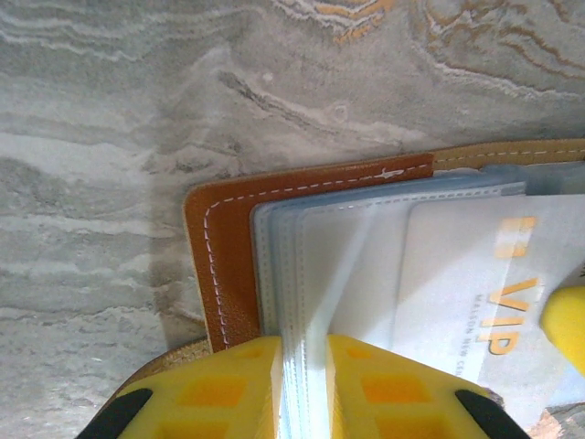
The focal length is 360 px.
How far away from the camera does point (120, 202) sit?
0.231 feet

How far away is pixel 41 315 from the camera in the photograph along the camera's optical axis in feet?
0.25

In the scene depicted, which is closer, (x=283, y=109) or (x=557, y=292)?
(x=283, y=109)

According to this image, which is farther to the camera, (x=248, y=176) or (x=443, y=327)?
(x=443, y=327)

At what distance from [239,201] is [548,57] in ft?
0.27

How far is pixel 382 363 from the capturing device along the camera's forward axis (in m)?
0.07

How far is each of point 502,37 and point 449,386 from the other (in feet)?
0.24

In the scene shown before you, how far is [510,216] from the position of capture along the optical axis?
0.08m

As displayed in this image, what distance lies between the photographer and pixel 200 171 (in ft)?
0.24

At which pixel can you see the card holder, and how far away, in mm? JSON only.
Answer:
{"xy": [224, 248], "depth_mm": 77}

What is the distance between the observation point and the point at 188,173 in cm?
7.2

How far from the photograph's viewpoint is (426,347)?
0.10 m

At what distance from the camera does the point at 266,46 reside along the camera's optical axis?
66 millimetres

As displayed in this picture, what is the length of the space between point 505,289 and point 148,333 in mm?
91

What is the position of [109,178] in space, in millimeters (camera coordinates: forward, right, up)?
(68, -36, 8)

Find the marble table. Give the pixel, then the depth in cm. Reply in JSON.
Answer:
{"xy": [110, 137], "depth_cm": 6.5}

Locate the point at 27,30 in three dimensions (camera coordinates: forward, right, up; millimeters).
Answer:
(55, -42, 29)
